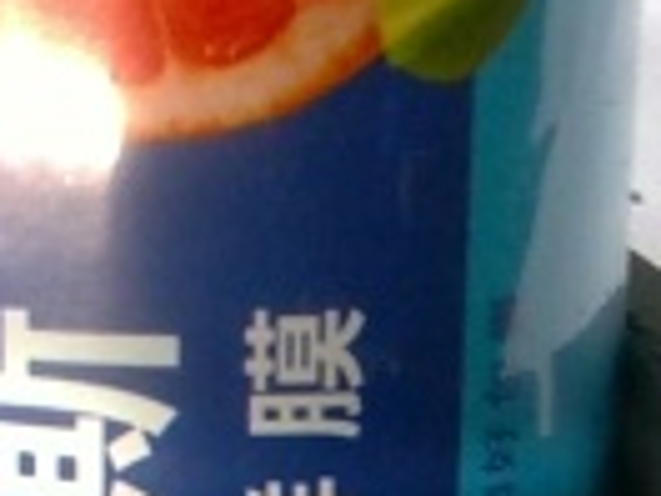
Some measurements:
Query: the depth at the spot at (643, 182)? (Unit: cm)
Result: about 27.1 centimeters
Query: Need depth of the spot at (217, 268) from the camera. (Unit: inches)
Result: about 2.0 inches
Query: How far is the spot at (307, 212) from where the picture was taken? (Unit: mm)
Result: about 52 millimeters
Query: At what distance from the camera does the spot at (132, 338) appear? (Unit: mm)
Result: about 50 millimeters
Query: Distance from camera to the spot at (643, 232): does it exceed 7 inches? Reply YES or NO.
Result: YES
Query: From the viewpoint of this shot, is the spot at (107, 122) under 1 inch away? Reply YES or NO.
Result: NO
